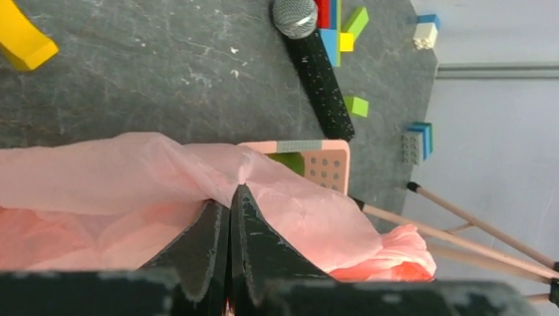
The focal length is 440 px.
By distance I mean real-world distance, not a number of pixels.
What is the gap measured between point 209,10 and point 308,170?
228mm

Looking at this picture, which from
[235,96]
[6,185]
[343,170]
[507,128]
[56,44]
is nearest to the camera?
[6,185]

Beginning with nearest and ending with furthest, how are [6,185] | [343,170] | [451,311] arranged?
[451,311], [6,185], [343,170]

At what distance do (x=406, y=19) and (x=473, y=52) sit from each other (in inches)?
8.25

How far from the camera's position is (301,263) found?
0.277ft

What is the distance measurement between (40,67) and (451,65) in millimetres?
918

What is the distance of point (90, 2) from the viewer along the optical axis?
0.323 m

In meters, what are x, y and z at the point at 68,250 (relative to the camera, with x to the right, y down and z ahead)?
(-0.079, 0.035, 0.156)

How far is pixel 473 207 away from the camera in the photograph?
0.907 m

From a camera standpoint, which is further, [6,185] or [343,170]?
[343,170]

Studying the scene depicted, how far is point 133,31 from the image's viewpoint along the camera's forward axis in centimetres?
35.9

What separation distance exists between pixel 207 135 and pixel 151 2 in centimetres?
14.2

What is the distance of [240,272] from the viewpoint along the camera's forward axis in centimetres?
7.9

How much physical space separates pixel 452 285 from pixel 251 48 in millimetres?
472

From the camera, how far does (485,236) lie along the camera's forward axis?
832 millimetres

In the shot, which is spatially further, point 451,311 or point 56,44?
point 56,44

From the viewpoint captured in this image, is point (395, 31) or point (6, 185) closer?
point (6, 185)

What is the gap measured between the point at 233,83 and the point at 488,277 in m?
0.648

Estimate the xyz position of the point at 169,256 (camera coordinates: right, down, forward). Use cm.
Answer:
(-2.2, 2.0, 8.6)

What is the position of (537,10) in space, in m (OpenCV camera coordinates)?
(0.446, -0.258, 0.790)

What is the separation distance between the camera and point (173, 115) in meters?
0.404

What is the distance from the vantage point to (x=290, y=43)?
52.1 cm

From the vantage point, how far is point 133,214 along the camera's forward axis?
151mm
